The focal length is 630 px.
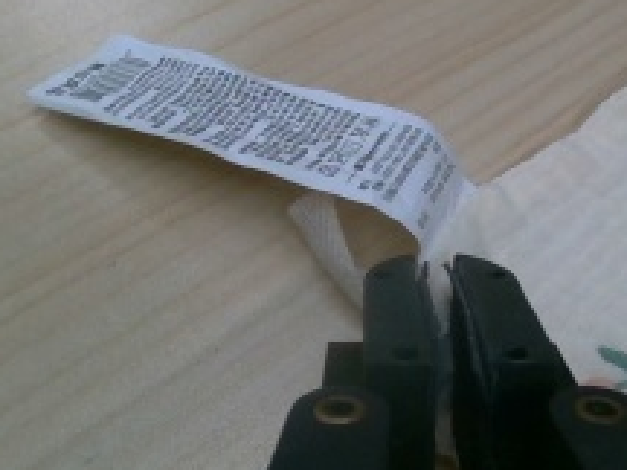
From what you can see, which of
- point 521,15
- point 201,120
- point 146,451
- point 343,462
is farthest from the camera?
point 521,15

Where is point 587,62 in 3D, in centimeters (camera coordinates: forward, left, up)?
(15.9, -7.1, 4.5)

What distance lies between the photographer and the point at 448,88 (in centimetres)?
15.0

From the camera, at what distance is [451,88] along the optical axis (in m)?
0.150

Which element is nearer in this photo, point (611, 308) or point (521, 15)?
point (611, 308)

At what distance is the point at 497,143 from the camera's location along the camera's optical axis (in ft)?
0.464

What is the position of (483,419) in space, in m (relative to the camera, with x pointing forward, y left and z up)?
(0.073, -0.020, -0.022)

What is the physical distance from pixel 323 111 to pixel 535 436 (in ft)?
0.251

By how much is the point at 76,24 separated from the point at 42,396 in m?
0.088

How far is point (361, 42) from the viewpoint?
0.156 m

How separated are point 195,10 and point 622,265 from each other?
0.378 ft

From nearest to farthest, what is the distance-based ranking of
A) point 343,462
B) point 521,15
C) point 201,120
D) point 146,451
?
point 343,462 < point 146,451 < point 201,120 < point 521,15

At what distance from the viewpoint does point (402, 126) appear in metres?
0.120

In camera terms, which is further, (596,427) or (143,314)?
(143,314)

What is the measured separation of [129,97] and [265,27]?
0.039 metres

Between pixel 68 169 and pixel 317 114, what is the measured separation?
0.165ft

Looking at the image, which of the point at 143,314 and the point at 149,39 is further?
the point at 149,39

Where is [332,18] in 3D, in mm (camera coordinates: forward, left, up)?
(160, -5, 54)

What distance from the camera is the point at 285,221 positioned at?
0.412 feet

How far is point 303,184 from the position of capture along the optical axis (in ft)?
0.393

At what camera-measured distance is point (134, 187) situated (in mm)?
128

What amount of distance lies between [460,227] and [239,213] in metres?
0.043

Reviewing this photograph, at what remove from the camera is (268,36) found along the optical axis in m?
0.155
